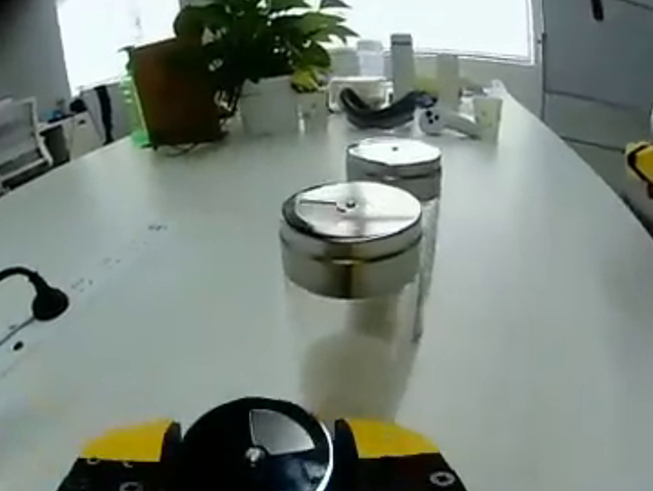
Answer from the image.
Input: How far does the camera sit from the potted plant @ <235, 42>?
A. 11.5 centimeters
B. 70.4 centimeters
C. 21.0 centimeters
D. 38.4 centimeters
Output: B
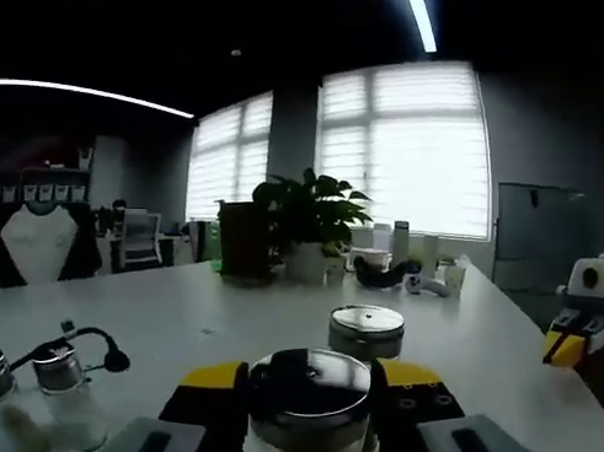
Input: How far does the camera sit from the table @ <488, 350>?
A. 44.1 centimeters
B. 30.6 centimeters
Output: B
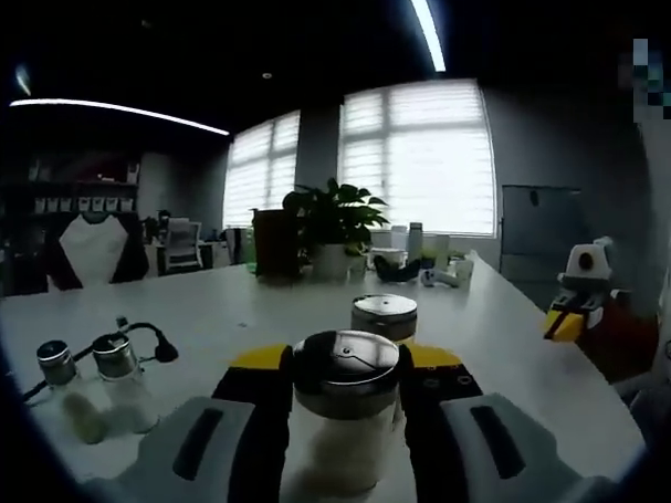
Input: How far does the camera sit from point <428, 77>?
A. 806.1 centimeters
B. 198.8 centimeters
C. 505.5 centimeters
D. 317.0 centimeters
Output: B
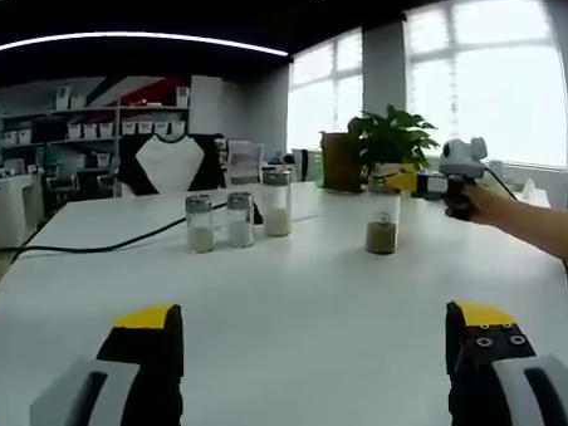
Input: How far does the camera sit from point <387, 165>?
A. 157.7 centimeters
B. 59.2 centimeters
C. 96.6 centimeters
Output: C
